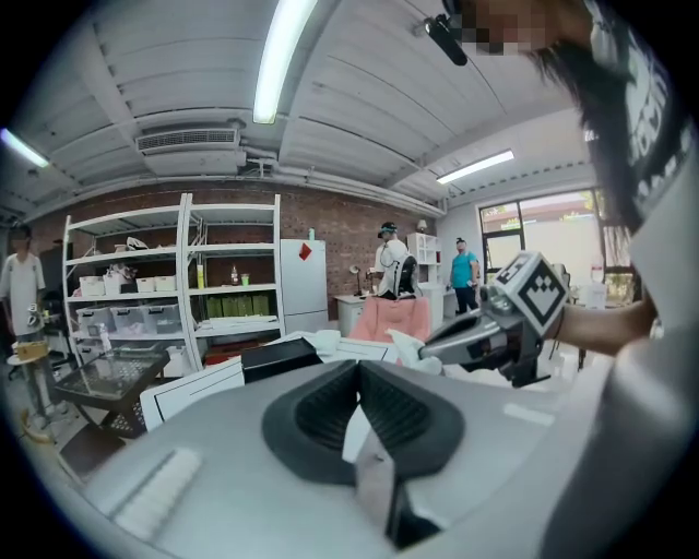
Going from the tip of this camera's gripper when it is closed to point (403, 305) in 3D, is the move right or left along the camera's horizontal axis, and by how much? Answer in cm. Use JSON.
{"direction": "right", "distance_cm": 48.8}

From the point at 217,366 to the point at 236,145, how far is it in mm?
2253

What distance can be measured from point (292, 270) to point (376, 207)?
2.174 meters

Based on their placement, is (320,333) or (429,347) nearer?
(429,347)

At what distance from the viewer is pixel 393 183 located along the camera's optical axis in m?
2.779

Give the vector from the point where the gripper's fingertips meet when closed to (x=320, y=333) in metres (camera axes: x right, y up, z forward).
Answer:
(-0.163, -0.209, 0.646)

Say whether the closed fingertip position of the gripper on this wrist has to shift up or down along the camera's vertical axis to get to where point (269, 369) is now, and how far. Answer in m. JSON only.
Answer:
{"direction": "down", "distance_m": 0.228}

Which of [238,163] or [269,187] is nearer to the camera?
[238,163]

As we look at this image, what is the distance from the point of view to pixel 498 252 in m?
3.117

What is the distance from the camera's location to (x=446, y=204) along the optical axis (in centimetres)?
362.8

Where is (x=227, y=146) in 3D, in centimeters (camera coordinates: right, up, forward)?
(-144.2, 152.2, 131.0)

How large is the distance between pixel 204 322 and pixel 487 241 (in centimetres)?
539.6

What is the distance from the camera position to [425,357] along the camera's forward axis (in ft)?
0.622

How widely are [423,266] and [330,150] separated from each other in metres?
3.076

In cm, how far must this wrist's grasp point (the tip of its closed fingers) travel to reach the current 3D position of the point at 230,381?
58.4

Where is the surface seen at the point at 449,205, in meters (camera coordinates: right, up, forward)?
(2.445, 1.859, 3.641)

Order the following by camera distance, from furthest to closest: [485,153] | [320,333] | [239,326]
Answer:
[485,153]
[239,326]
[320,333]

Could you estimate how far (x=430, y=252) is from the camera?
12.025ft

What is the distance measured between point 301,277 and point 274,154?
5.555ft

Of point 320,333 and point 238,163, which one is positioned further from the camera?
point 238,163

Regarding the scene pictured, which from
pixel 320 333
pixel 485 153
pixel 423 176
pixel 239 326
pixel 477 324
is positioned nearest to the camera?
pixel 477 324

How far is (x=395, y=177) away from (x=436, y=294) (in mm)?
2351

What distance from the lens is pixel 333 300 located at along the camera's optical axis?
8.634 ft

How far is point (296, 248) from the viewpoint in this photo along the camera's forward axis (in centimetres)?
177.7

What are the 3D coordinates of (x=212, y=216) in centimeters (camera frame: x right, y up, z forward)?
(-167.7, 74.1, 154.3)

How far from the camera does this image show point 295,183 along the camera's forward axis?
2214 millimetres

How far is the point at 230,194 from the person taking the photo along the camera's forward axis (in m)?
1.872
